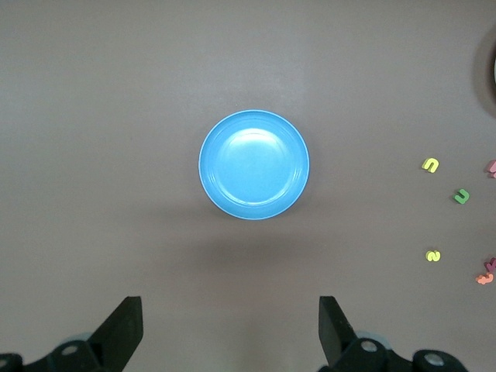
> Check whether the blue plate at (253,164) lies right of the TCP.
Yes.
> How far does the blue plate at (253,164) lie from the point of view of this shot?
55.5 cm.
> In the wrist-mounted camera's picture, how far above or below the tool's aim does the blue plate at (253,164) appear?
7.3 cm up.
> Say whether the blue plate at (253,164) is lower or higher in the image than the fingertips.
Higher.
